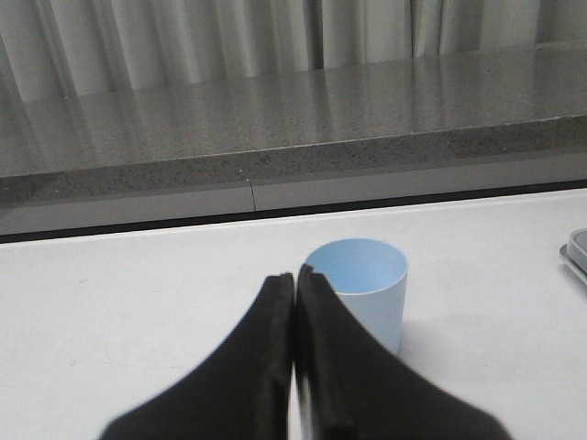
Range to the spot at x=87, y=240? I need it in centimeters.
60.0 centimeters
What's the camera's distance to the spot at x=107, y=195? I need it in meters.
0.589 meters
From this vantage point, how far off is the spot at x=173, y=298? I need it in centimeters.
45.7 centimeters
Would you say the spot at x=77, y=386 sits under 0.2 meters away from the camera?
No
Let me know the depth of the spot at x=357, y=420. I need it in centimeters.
6.0 centimeters
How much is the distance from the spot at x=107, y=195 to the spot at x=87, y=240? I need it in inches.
2.7 inches
